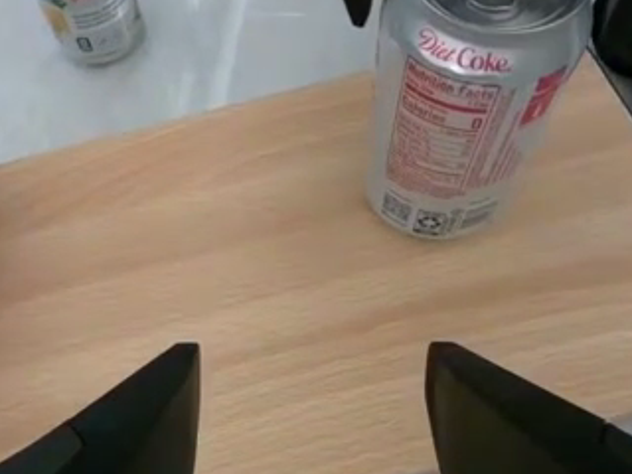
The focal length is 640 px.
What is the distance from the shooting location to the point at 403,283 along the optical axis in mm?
280

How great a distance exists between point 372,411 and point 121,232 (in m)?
0.138

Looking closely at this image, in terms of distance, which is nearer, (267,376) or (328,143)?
(267,376)

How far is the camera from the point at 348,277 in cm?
28.1

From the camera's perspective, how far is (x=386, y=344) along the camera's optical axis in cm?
26.8

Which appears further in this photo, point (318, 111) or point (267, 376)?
point (318, 111)

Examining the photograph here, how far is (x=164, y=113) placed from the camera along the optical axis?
0.381 metres

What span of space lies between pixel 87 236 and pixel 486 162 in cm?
17.6

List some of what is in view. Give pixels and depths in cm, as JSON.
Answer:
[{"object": "light-brown wooden shelf", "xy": [204, 271], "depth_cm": 28.1}]

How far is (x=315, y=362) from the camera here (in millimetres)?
263

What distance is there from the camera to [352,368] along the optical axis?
262mm

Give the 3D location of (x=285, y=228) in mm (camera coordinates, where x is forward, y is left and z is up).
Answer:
(291, 15, 4)

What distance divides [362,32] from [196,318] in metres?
0.230

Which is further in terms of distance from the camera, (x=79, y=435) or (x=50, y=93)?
(x=50, y=93)

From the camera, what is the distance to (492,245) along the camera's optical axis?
0.951 ft

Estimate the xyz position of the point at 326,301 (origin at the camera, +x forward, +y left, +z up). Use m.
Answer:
(0.276, -0.004, -0.028)

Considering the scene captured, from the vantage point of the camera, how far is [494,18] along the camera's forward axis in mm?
200

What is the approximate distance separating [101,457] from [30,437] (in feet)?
0.701
